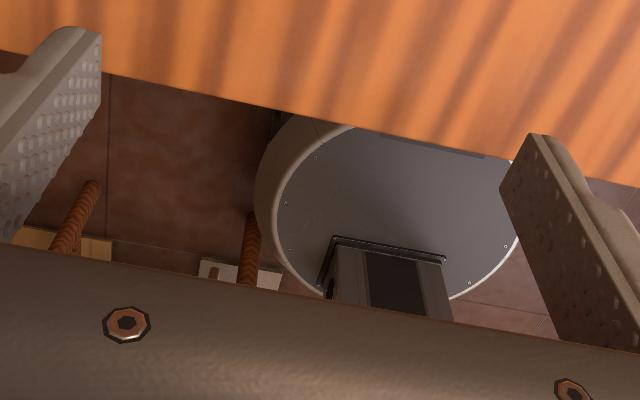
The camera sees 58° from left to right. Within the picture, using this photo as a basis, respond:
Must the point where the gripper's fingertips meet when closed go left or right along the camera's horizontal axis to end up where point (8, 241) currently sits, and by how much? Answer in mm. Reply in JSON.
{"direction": "left", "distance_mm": 56}

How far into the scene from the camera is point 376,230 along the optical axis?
1.08 m

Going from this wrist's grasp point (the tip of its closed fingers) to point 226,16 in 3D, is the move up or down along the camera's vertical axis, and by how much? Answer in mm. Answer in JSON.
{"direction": "up", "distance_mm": 48}

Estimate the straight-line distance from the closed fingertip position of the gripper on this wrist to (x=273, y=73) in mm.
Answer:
88

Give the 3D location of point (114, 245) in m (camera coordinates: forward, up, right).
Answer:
(1.437, -0.114, -0.515)

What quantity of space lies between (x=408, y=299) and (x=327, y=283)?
0.549ft

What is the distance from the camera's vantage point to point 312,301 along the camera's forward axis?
68mm

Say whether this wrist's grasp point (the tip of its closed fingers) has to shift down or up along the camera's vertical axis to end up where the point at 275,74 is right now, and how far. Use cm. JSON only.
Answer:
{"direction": "up", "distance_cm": 2.9}

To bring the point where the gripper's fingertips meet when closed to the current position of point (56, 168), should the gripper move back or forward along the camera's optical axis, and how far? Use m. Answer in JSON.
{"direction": "back", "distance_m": 0.030}

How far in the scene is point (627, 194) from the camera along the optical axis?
1.35 m

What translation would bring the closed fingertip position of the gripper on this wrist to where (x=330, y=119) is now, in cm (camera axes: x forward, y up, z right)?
(9.3, 1.3, 0.5)

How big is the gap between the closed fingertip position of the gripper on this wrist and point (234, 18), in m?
0.09

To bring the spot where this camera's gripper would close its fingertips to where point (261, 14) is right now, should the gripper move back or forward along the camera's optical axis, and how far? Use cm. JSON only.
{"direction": "forward", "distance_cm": 6.6}

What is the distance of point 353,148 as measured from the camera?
97.4cm

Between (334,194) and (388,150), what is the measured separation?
5.09 inches

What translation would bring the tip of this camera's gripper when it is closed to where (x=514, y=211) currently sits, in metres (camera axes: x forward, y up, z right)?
(0.000, -0.025, 0.052)

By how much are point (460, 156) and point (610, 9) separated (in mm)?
779

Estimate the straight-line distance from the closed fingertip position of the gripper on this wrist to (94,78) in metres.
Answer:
0.06

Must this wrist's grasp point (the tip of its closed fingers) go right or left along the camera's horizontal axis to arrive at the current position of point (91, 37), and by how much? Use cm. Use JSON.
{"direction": "left", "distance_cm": 5.3}

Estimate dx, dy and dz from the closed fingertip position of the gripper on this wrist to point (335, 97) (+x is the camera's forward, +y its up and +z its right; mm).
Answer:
(87, 21, 7)
